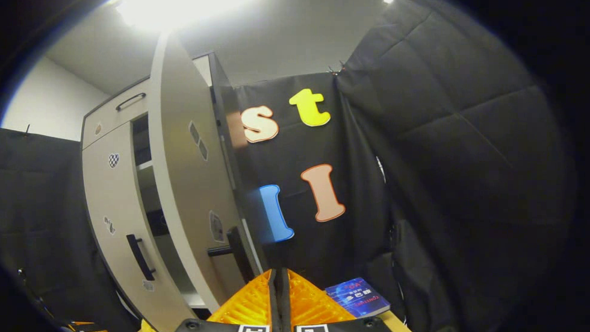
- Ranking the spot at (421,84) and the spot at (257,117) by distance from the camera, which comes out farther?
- The spot at (257,117)
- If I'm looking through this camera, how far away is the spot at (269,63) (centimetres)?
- Approximately 106 cm
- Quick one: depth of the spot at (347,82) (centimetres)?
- Approximately 96 cm
